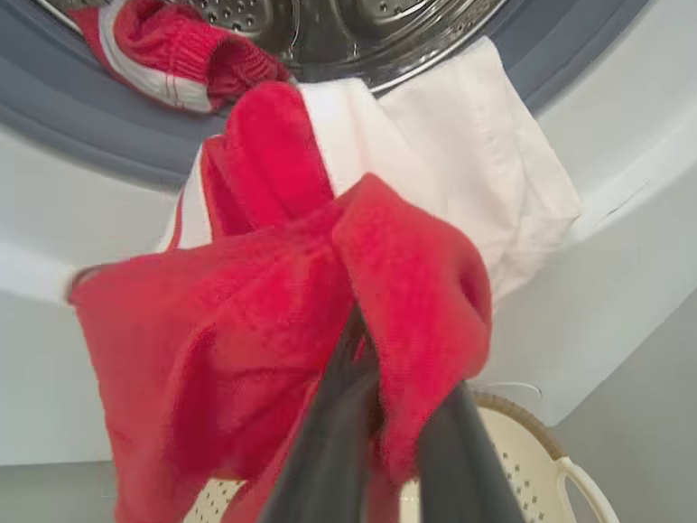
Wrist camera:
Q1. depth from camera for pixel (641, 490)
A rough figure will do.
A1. 45 centimeters

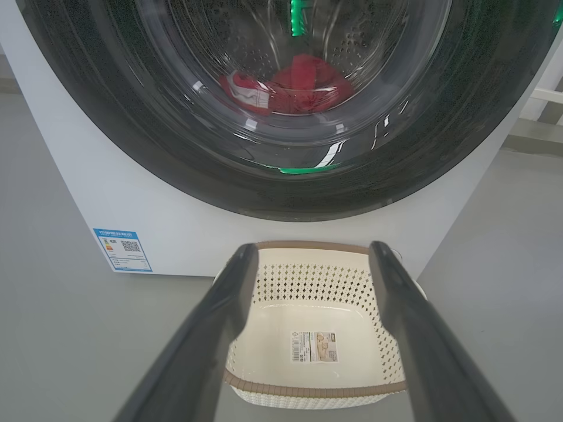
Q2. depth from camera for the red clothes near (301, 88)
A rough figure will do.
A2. 39 centimeters

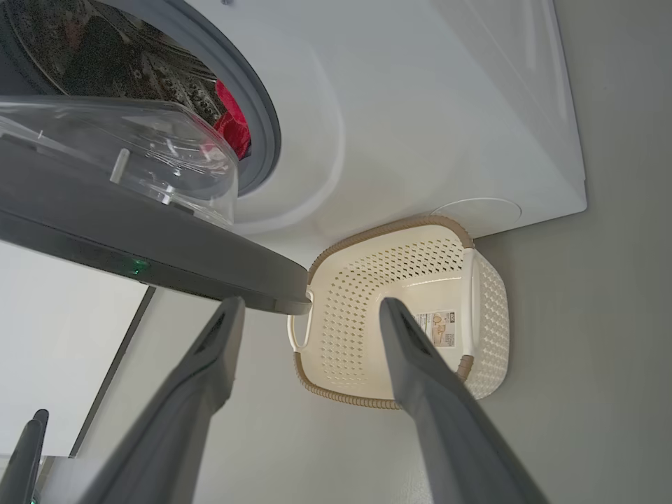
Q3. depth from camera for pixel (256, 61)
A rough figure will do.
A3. 28 centimeters

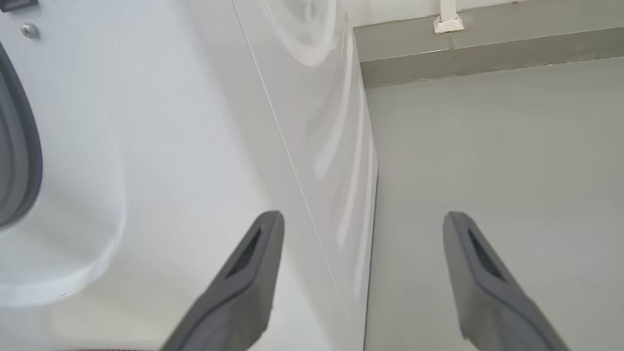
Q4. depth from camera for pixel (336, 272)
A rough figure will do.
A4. 41 centimeters

